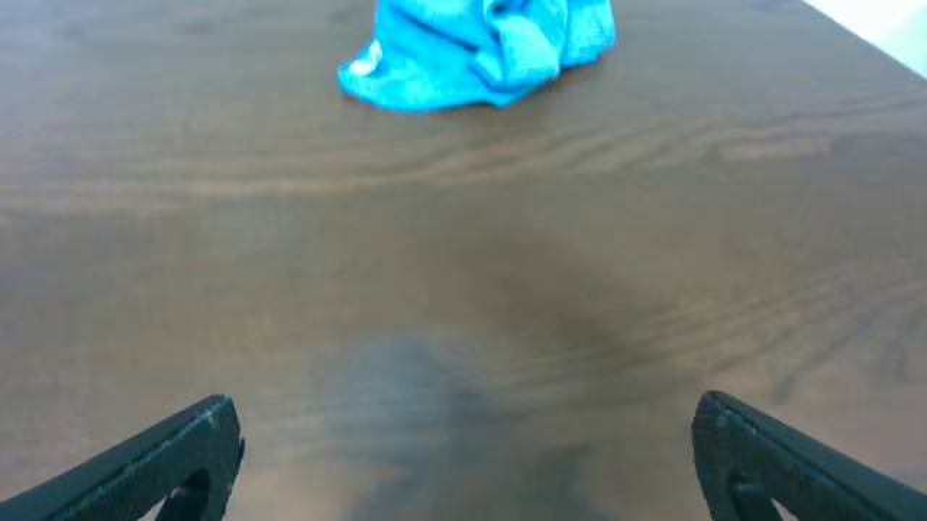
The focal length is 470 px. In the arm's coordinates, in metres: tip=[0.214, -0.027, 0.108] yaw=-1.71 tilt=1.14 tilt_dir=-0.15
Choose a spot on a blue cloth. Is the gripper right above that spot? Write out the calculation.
Blue cloth: pixel (458, 52)
Spot straight below the gripper: below the picture
Gap right in the picture ~ -0.002 m
Gap up in the picture ~ 0.338 m
Picture right, in the arm's axes = (cos(yaw), sin(yaw)) = (cos(-1.71), sin(-1.71)) = (-0.139, -0.990)
Picture up, in the arm's axes = (-sin(yaw), cos(yaw)) = (0.990, -0.139)
Move = gap right * picture right + gap up * picture up = -0.002 * (-0.139, -0.990) + 0.338 * (0.990, -0.139) = (0.335, -0.045) m
New position = tip + move = (0.214, -0.027) + (0.335, -0.045) = (0.549, -0.072) m
Length of the move = sqrt(0.335**2 + (-0.045)**2) = 0.338 m
Lined up (within 0.02 m)? 0.338 >= 0.02, so no
